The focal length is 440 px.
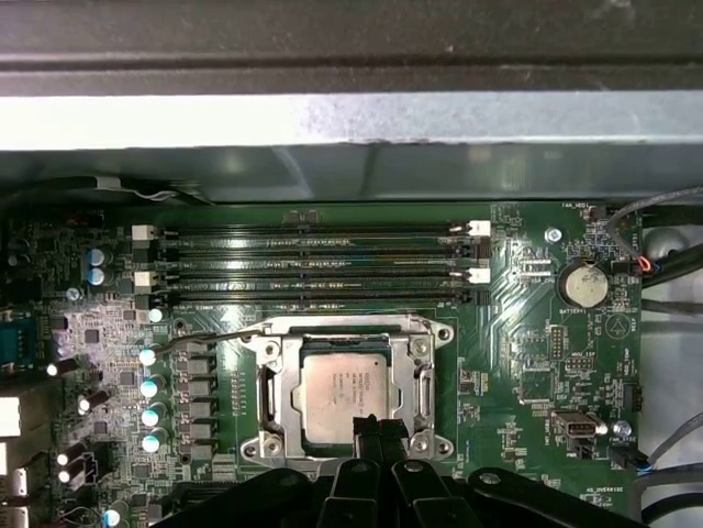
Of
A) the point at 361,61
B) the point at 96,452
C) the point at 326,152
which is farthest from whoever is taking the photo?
the point at 96,452

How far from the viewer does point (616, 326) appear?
0.21 meters

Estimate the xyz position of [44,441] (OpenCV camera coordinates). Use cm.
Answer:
(-14.7, 8.2, 20.5)

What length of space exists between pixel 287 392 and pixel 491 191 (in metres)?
0.13

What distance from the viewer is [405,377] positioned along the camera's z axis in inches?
7.95

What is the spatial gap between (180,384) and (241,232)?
3.12 inches

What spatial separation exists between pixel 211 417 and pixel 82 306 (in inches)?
3.22

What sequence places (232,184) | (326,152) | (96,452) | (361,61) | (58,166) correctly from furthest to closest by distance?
(96,452)
(232,184)
(58,166)
(326,152)
(361,61)

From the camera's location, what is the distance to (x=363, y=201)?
20.4cm

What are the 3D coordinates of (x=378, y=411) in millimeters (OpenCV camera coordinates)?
(12, 66, 202)

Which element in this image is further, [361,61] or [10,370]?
[10,370]

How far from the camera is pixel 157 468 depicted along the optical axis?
0.694 feet

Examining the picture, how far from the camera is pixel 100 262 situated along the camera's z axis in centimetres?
19.9

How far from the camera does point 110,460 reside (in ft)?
0.69

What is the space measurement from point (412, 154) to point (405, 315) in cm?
10.8

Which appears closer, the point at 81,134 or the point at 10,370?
the point at 81,134

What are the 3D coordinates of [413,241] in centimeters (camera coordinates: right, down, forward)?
(2.9, -1.3, 20.4)

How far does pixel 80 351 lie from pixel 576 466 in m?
0.25

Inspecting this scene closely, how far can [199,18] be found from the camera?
0.177ft

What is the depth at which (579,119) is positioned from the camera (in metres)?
0.06

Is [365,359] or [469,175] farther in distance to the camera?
[365,359]

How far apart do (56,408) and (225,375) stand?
8.3 centimetres

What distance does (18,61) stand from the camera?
0.06 metres
